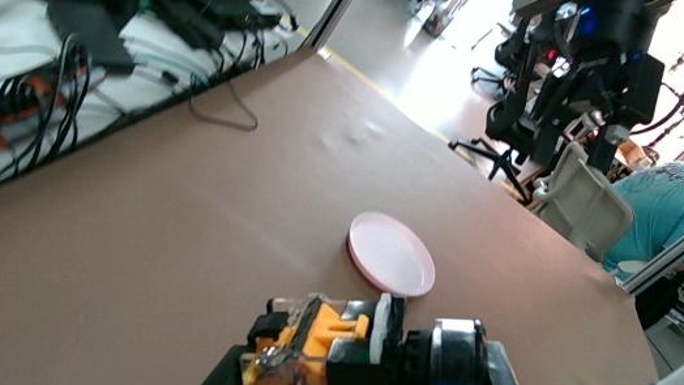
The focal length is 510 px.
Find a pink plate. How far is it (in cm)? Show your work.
Pixel: (385, 248)
Edges: (354, 219), (426, 291)
Span in the image = sqrt((426 - 354)^2 + (291 - 219)^2) = 102 px
Real span: about 18.4 cm
Depth = focal length * real span / span in the image = 510 * 18.4 / 102 = 92.0 cm
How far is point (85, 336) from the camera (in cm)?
53.0
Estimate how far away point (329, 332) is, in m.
0.133
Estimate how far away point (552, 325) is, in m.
1.126
